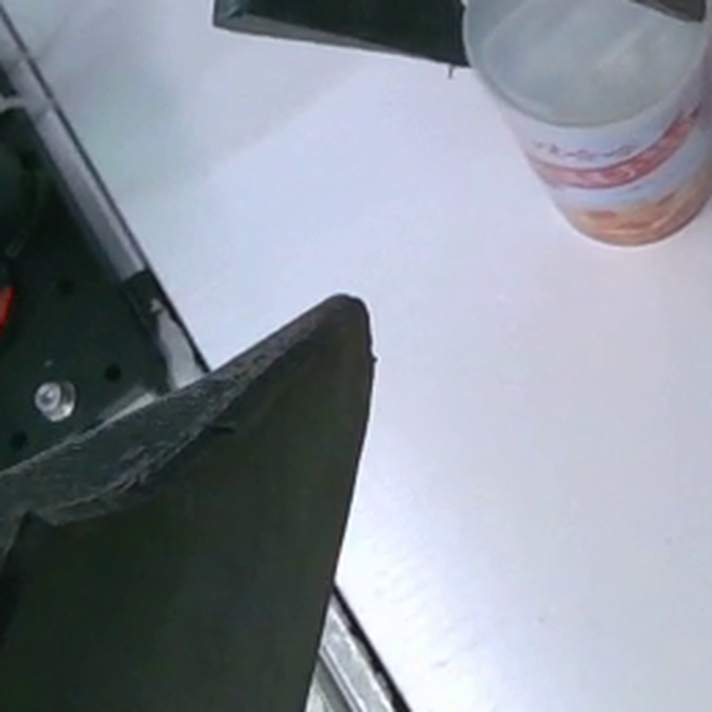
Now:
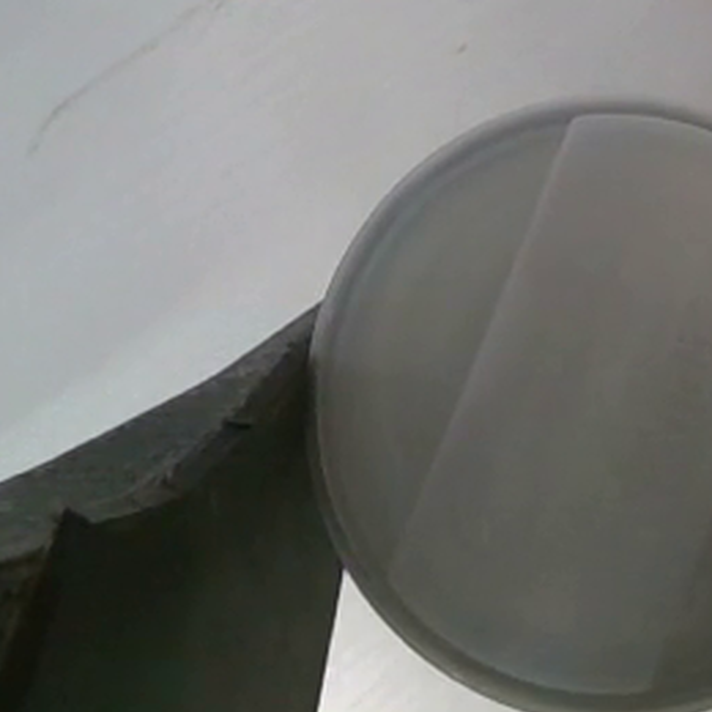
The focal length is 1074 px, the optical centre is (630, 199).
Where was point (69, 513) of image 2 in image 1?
on the gripper
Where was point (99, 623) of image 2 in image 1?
on the gripper
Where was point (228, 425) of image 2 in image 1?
on the gripper
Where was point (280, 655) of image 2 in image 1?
on the gripper
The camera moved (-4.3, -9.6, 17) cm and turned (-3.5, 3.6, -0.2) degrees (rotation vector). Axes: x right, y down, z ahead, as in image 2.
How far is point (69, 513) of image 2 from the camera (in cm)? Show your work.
In image 1: it moves with the camera, so can't triangulate
Depth by eye ≈ 7.5 cm
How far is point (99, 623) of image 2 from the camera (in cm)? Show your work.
In image 1: it moves with the camera, so can't triangulate
Depth by eye ≈ 7.1 cm
